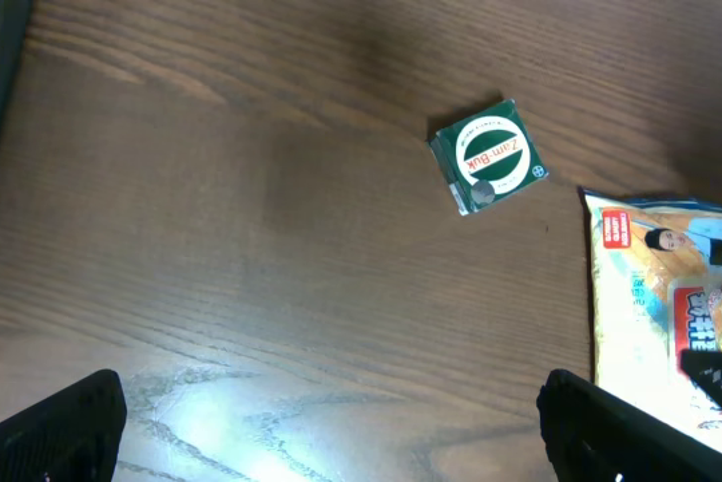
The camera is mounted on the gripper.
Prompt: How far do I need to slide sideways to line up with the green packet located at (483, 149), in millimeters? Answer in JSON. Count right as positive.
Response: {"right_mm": 109}

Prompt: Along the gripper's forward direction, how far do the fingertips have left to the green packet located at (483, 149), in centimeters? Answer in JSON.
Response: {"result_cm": 23.3}

